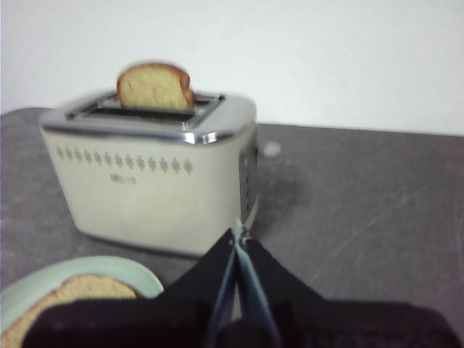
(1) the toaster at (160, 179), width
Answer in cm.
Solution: 17.4
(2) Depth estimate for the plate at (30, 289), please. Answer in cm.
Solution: 37.7
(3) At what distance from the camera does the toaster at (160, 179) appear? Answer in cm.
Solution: 35.4
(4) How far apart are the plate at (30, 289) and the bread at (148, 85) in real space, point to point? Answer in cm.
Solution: 27.5
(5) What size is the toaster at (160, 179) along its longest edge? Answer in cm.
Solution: 24.7
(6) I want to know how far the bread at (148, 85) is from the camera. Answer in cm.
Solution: 39.8
